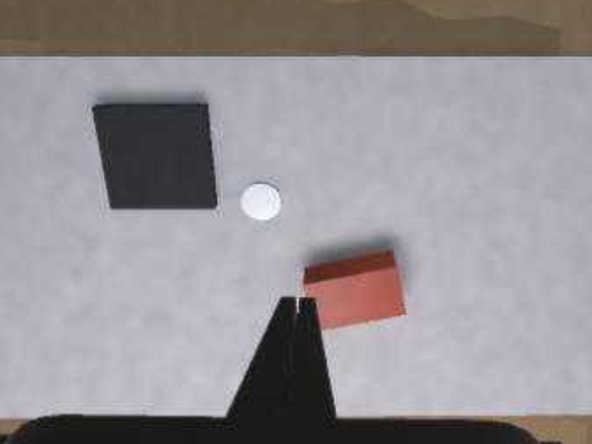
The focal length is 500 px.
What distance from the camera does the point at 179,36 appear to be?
0.263 meters

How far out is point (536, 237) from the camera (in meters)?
0.299

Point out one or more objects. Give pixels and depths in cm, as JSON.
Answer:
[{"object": "coin", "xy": [260, 200], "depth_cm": 29.8}, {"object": "block", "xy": [356, 290], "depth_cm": 30.2}, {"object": "tile", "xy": [156, 156], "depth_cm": 28.5}]

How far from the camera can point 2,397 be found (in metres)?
0.383

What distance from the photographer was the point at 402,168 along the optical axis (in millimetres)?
285

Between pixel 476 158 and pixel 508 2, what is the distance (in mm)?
85

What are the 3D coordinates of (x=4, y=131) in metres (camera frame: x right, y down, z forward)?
(-0.162, -0.052, 0.292)

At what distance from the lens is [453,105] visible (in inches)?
10.47

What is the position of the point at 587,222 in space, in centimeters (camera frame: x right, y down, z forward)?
(17.9, -0.1, 29.2)

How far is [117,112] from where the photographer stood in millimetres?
275

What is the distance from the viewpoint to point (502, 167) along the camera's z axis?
28.0cm

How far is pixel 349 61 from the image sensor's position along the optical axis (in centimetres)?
26.0
